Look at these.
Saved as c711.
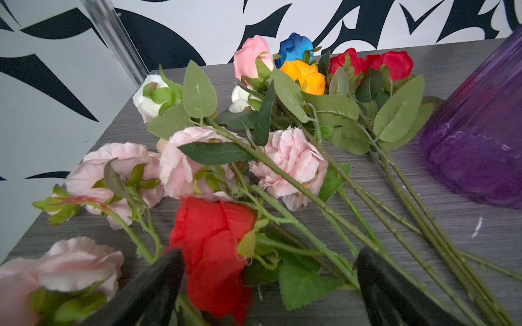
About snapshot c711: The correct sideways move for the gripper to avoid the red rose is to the left.
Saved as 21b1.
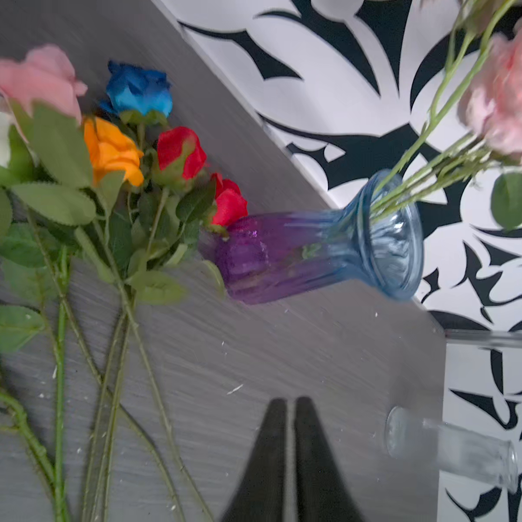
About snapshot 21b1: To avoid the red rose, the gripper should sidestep right.
